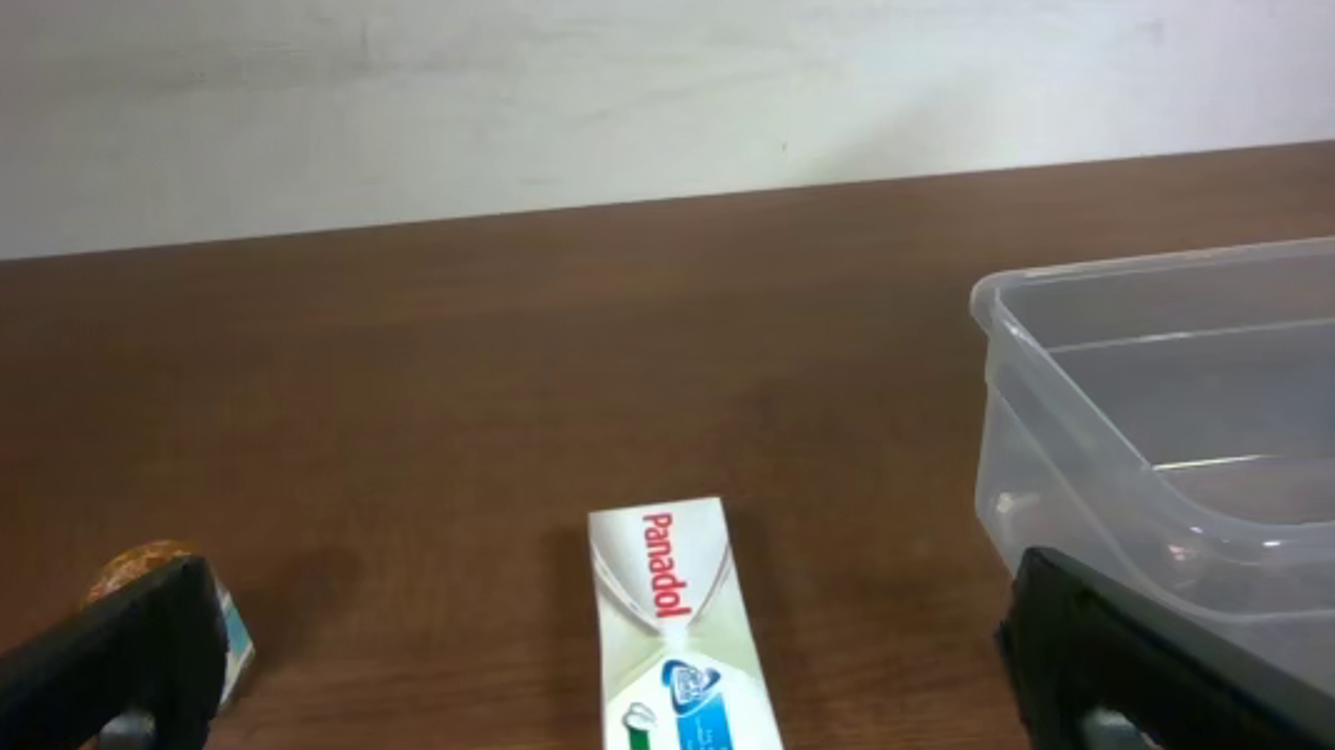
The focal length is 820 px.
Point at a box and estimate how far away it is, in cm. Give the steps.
Position in the image: (683, 678)
Endpoints: (601, 636), (748, 626)
Size in the image = √((748 − 601)² + (636 − 626)²) = 147 px
True size ≈ 4.6 cm
Distance = focal length × true size ÷ size in the image = 820 × 4.6 ÷ 147 = 25.7 cm
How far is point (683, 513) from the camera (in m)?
0.30
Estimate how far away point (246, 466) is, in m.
0.38
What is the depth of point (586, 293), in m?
0.50
